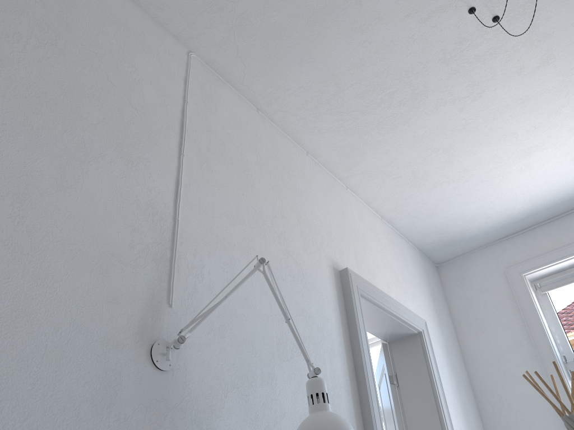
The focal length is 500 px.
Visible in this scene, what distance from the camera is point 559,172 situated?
10.9 feet

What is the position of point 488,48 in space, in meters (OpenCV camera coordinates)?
(1.01, -0.86, 2.50)

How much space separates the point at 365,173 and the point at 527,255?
154 cm

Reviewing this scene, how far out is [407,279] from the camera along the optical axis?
3479 mm

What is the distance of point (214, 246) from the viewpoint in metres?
1.89

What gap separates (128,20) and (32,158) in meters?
0.95

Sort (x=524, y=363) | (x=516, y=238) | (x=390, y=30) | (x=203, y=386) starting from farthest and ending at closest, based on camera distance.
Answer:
1. (x=516, y=238)
2. (x=524, y=363)
3. (x=390, y=30)
4. (x=203, y=386)

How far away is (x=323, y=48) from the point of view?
2433 mm

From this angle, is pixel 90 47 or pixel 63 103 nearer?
pixel 63 103

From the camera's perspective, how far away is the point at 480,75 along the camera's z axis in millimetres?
2630

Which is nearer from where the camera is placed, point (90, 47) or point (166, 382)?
point (166, 382)

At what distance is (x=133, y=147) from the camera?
1761 millimetres

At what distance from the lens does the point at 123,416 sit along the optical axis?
129cm

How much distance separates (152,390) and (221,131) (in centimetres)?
127

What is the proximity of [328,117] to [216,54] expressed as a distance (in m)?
0.73

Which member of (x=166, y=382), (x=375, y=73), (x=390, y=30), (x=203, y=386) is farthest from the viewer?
(x=375, y=73)

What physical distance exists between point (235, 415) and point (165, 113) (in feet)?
3.87

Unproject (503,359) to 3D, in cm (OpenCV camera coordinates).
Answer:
(154, 100, 354)

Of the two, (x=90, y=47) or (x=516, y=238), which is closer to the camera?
(x=90, y=47)

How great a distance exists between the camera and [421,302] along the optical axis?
11.5 ft

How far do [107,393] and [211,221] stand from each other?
2.67 ft

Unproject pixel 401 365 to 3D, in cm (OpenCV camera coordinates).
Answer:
(72, 92, 313)

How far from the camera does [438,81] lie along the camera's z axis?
264 cm
